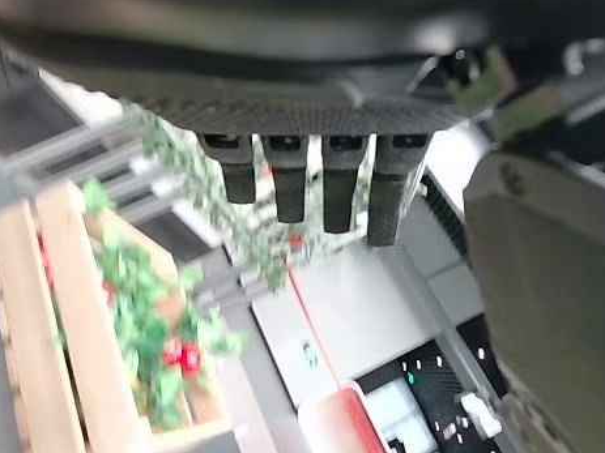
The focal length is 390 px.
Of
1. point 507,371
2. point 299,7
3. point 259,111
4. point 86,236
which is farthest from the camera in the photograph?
point 86,236

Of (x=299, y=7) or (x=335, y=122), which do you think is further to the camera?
(x=335, y=122)

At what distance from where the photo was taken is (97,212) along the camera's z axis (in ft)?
1.990

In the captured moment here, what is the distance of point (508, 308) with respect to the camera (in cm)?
7.4

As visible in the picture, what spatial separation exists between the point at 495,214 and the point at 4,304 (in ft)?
2.053

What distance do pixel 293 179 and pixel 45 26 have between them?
106 millimetres

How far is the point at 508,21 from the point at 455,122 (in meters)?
0.021

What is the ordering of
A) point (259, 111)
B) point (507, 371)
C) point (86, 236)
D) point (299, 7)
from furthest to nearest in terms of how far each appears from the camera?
point (86, 236)
point (507, 371)
point (259, 111)
point (299, 7)

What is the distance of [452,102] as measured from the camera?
2.41 inches

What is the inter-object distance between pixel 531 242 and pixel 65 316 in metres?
0.576

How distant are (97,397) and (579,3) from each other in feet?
1.820

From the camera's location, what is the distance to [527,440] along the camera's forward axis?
0.098m

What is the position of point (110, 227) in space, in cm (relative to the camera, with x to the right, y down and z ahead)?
(-29.6, 0.2, 62.5)

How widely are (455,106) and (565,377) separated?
0.055 m

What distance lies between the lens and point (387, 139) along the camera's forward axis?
0.118 meters

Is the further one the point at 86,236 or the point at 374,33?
the point at 86,236

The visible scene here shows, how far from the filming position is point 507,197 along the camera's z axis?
6.3 cm

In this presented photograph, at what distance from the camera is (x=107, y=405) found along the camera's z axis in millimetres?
465

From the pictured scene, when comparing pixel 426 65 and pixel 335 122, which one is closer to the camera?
pixel 426 65

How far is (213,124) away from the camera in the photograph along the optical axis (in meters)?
0.076

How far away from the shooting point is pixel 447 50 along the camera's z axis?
51 millimetres

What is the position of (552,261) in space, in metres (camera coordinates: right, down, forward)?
(0.039, 0.005, 0.061)

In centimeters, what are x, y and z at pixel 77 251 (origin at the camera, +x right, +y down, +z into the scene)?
(-30.5, 3.4, 54.9)
